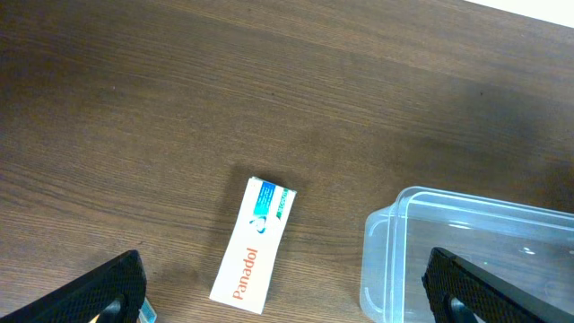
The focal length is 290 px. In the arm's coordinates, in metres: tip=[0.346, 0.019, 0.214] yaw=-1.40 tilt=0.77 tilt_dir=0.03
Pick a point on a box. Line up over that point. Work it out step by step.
Box: pixel (239, 288)
Going straight down, the gripper lands at: (260, 257)
Error right in the image ≈ -0.018 m
Error up in the image ≈ -0.027 m
Image right, in the arm's axes = (cos(yaw), sin(yaw)) = (cos(-1.40), sin(-1.40)) = (0.170, -0.985)
Image up, in the arm's axes = (-sin(yaw), cos(yaw)) = (0.985, 0.170)
Move = error right · image right + error up · image up = -0.018 · (0.170, -0.985) + (-0.027) · (0.985, 0.170) = (-0.030, 0.013) m
Goal = tip + move = (0.346, 0.019) + (-0.030, 0.013) = (0.316, 0.032) m
Length of the move = √((-0.030)² + 0.013²) = 0.033 m
Lined up already (within 0.02 m)? 0.033 ≥ 0.02, so no
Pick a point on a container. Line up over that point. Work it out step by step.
Container: pixel (513, 238)
Going straight down, the gripper lands at: (260, 257)
Error right in the image ≈ 0.311 m
Error up in the image ≈ 0.022 m
Image right, in the arm's axes = (cos(yaw), sin(yaw)) = (cos(-1.40), sin(-1.40)) = (0.170, -0.985)
Image up, in the arm's axes = (-sin(yaw), cos(yaw)) = (0.985, 0.170)
Move = error right · image right + error up · image up = 0.311 · (0.170, -0.985) + 0.022 · (0.985, 0.170) = (0.075, -0.303) m
Goal = tip + move = (0.346, 0.019) + (0.075, -0.303) = (0.421, -0.284) m
Length of the move = √(0.075² + (-0.303)²) = 0.312 m
Lined up already (within 0.02 m)? 0.312 ≥ 0.02, so no
